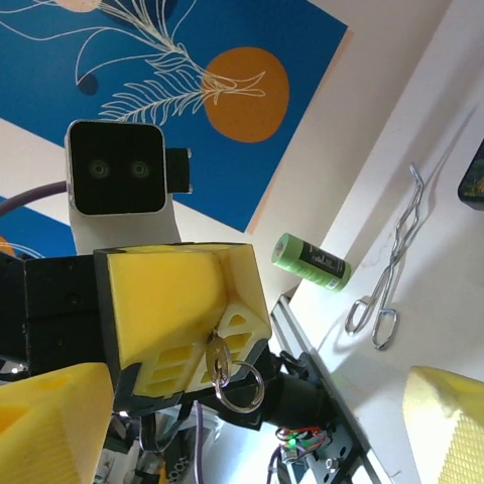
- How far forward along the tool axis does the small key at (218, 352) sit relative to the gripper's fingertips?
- Approx. 22 mm.
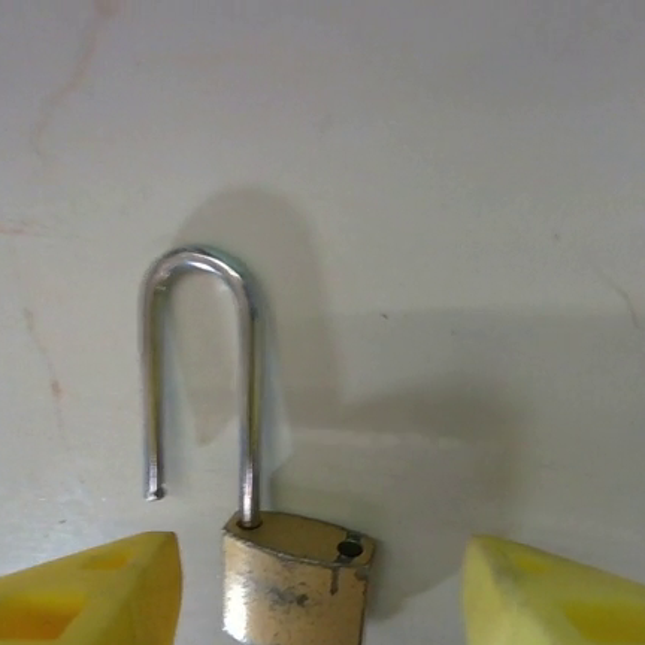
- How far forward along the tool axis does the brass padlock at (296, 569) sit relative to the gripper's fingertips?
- Approx. 10 mm.
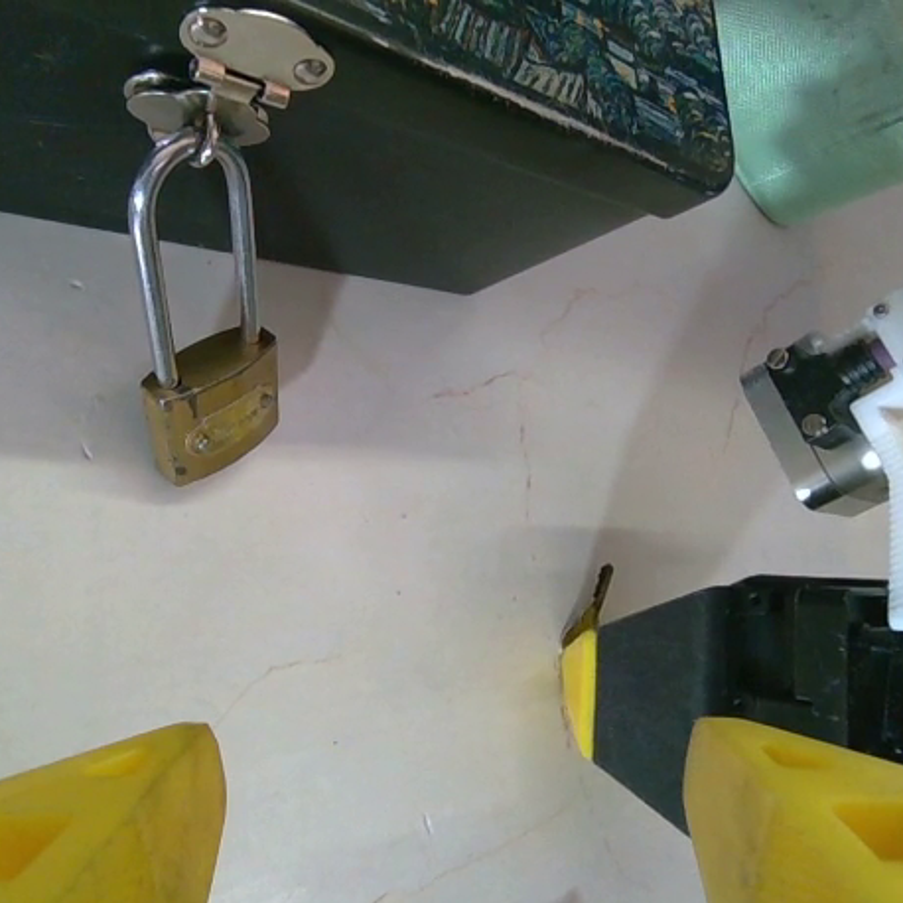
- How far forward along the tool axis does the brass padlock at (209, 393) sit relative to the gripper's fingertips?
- Approx. 77 mm.
